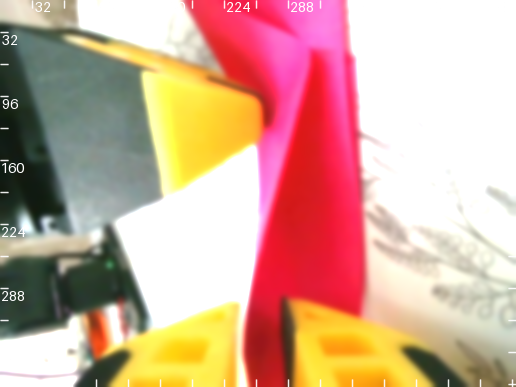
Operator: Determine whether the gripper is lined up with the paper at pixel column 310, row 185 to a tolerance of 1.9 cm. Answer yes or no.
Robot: no
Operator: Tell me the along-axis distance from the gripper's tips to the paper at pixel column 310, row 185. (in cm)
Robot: 2.0 cm
